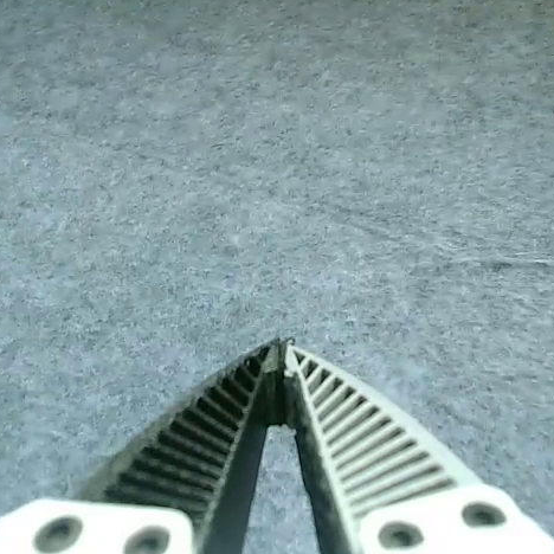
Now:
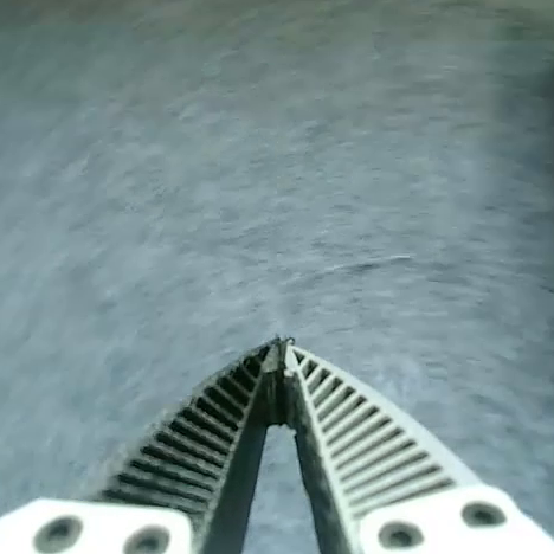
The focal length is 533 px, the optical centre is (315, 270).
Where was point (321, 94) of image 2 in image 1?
[476, 77]
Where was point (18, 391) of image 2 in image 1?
[138, 317]
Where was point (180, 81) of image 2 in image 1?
[328, 41]
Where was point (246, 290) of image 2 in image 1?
[373, 265]
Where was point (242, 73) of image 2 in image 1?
[393, 44]
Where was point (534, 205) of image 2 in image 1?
out of view
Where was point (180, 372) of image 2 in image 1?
[297, 332]
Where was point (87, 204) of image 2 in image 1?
[221, 150]
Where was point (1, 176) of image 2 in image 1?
[141, 108]
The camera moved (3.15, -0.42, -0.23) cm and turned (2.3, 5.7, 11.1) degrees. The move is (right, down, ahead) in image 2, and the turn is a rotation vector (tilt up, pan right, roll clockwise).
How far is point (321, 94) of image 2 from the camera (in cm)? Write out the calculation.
In image 1: (476, 77)
Lens distortion: small
Without the rotation = (476, 77) rotated by (-2.3, -5.7, -11.1) degrees = (382, 83)
Disparity in x = 382 - 321 = 61 px
Pixels from centre = 382 - 315 = 67 px
Depth = (focal length * move right - pixels from centre * move ahead) / disparity = (533 * 3.15 - 67 * (-0.23)) / 61 = (1678.95 - (-15.41)) / 61 = 1694.36 / 61 = 27.8 cm
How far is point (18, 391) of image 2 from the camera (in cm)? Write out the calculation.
In image 1: (138, 317)
Lens distortion: small
Without the rotation = (138, 317) rotated by (-2.3, -5.7, -11.1) degrees = (91, 381)
Disparity in x = 91 - 18 = 73 px
Pixels from centre = 91 - 315 = -224 px
Depth = (focal length * move right - pixels from centre * move ahead) / disparity = (533 * 3.15 - (-224) * (-0.23)) / 73 = (1678.95 - 51.52) / 73 = 1627.43 / 73 = 22.3 cm
